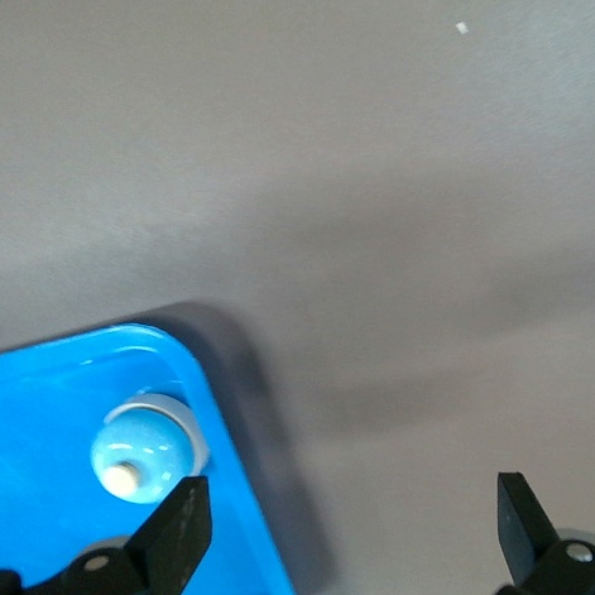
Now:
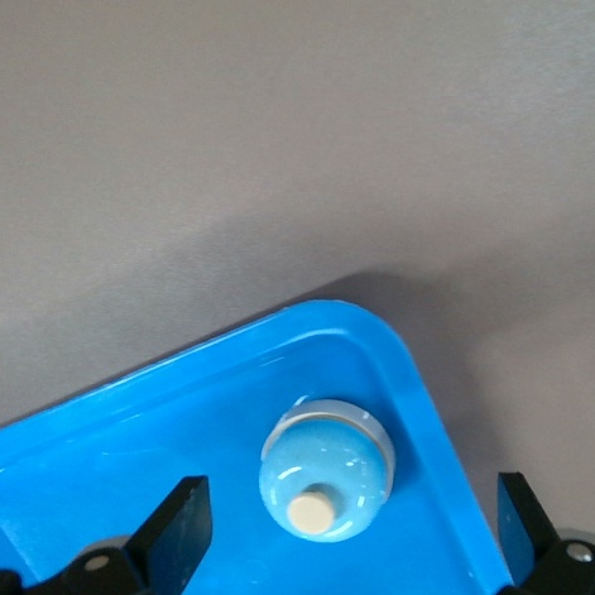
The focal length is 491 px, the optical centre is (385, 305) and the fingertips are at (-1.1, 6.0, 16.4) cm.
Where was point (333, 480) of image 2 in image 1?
[143, 459]
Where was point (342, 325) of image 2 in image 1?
[154, 345]
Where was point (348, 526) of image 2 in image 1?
[150, 493]
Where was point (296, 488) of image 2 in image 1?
[114, 460]
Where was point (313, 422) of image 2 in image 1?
[143, 412]
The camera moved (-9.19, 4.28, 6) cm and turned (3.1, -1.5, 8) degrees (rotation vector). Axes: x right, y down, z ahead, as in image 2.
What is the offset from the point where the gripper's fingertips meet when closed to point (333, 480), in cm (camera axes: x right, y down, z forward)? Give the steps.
Match in image 1: (143, 459)
Lens distortion: small
Without the rotation = (143, 459) rotated by (-3.1, 1.5, -8) degrees = (180, 518)
Disparity in x = 180 - 333 = -153 px
Pixels from centre = 180 - 385 = -205 px
Depth = (focal length * move right - pixels from centre * move ahead) / disparity = (491 * (-9.19) - (-205) * 6) / (-153) = (-4512.29 - (-1230)) / (-153) = -3282.29 / (-153) = 21.5 cm
Right of the camera = (x - centre x) * depth / focal length = (333 - 385) * 21.5 / 491 = -2.3 cm
Down from the camera = (y - centre y) * depth / focal length = (480 - 305) * 21.5 / 491 = 7.7 cm
From the fingertips = (right, down, depth) - fingertips = (-2.3, 7.7, 21.5) - (-1.1, 6.0, 16.4) = (-1.2, 1.7, 5.1) cm
Is that point where the fingertips would close? no
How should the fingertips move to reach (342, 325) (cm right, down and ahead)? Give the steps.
Match in image 1: (154, 345)
Lens distortion: small
Without the rotation = (154, 345) rotated by (-3.1, 1.5, -8) degrees = (177, 402)
Disparity in x = 177 - 342 = -165 px
Pixels from centre = 177 - 385 = -208 px
Depth = (focal length * move right - pixels from centre * move ahead) / disparity = (491 * (-9.19) - (-208) * 6) / (-165) = (-4512.29 - (-1248)) / (-165) = -3264.29 / (-165) = 19.8 cm
Right of the camera = (x - centre x) * depth / focal length = (342 - 385) * 19.8 / 491 = -1.7 cm
Down from the camera = (y - centre y) * depth / focal length = (325 - 305) * 19.8 / 491 = 0.8 cm
From the fingertips = (right, down, depth) - fingertips = (-1.7, 0.8, 19.8) - (-1.1, 6.0, 16.4) = (-0.6, -5.2, 3.4) cm
Is that point where the fingertips would close? no
